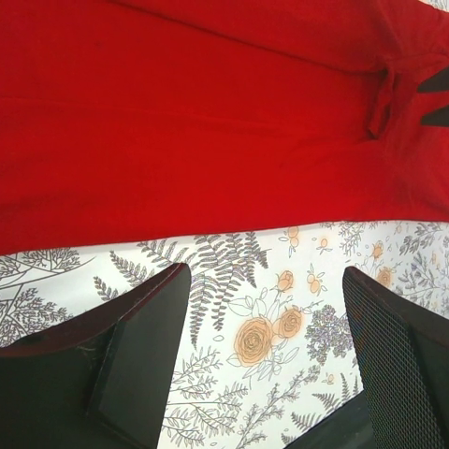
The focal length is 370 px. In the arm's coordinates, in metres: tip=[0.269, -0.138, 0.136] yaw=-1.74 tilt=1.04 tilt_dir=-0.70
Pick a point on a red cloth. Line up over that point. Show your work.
Red cloth: at (136, 119)
Spot straight below the gripper: (145, 250)
Error right in the image ≈ -0.008 m
Error up in the image ≈ 0.083 m
Image right, in the arm's axes = (cos(yaw), sin(yaw)) = (cos(-1.74), sin(-1.74)) = (-0.168, -0.986)
Image up, in the arm's axes = (-sin(yaw), cos(yaw)) = (0.986, -0.168)
Move = error right * image right + error up * image up = -0.008 * (-0.168, -0.986) + 0.083 * (0.986, -0.168) = (0.083, -0.006) m
Target = tip + move = (0.269, -0.138) + (0.083, -0.006) = (0.352, -0.144) m
Length of the move = sqrt(0.083^2 + (-0.006)^2) = 0.083 m
Already lined up (within 0.02 m)? 0.083 >= 0.02, so no
